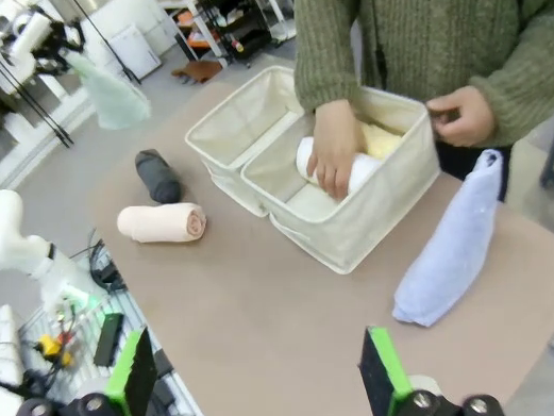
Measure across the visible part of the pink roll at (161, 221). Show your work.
Real size ≈ 7.7 cm
Endpoints: (161, 205), (161, 242)
Size in the image = 242 - 205 = 37 px
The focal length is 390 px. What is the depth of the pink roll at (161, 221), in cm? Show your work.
Depth = focal length × real size / size in the image = 390 × 7.7 / 37 = 81.2 cm
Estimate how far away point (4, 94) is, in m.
3.361
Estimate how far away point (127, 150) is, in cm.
313.1
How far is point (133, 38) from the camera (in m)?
3.626
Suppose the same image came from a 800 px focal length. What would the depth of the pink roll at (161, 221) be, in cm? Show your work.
Depth = focal length × real size / size in the image = 800 × 7.7 / 37 = 166.5 cm
